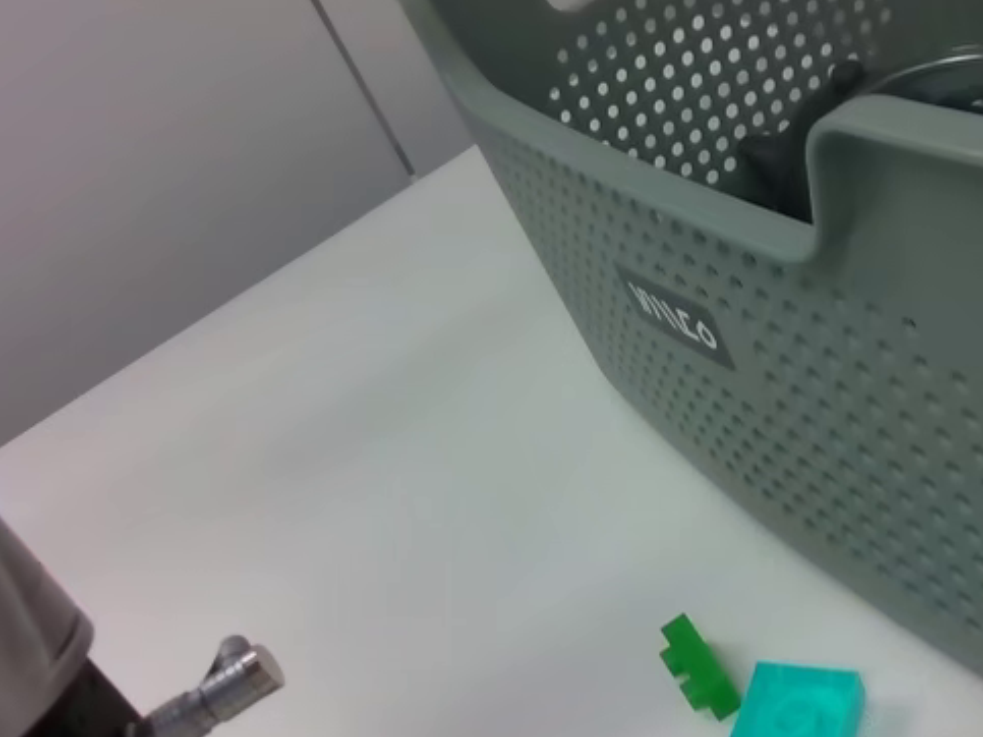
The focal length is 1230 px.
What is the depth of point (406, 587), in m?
0.470
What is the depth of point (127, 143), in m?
0.774
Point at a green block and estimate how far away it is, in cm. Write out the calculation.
Position in the image: (692, 662)
Opposite edges: (667, 625), (725, 716)
Span in the image = sqrt((725 - 667)^2 + (716 - 625)^2) = 108 px
Physical span ≈ 3.3 cm
Depth = focal length * physical span / span in the image = 1230 * 3.3 / 108 = 37.6 cm
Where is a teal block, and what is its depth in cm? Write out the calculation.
Position in the image: (800, 713)
Opposite edges: (740, 713), (857, 731)
Span in the image = sqrt((857 - 740)^2 + (731 - 713)^2) = 118 px
Physical span ≈ 3.3 cm
Depth = focal length * physical span / span in the image = 1230 * 3.3 / 118 = 34.4 cm
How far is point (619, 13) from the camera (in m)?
0.492
